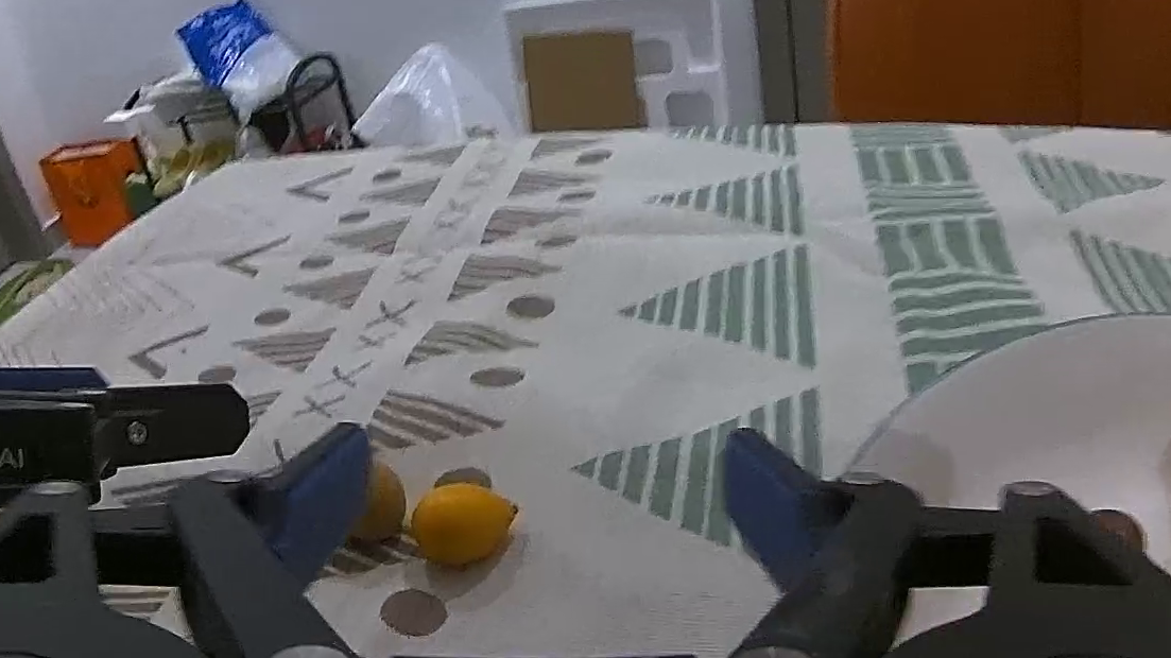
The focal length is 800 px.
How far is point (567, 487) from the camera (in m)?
0.230
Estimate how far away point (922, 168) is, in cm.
35.5
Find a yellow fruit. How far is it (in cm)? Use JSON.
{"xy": [459, 522], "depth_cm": 21.1}
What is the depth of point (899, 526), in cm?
8.0
